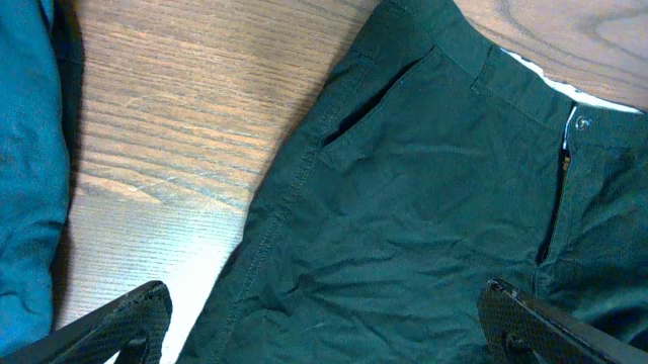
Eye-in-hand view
Along the gripper's forward direction, how far do the fingertips have left to the dark fabric at pixel x=408, y=208? [millimeters] Just the number.
209
The dark fabric at pixel x=408, y=208 sideways from the fingers: how far? [millimeters] Just the number. Count right as positive.
+80
